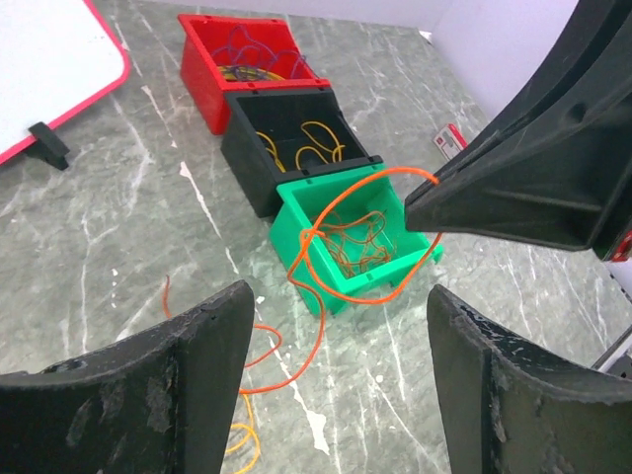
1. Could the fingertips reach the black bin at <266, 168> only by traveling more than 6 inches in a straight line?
Yes.
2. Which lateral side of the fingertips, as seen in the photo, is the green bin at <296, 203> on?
Left.
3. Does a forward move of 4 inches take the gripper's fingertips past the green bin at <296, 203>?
No.
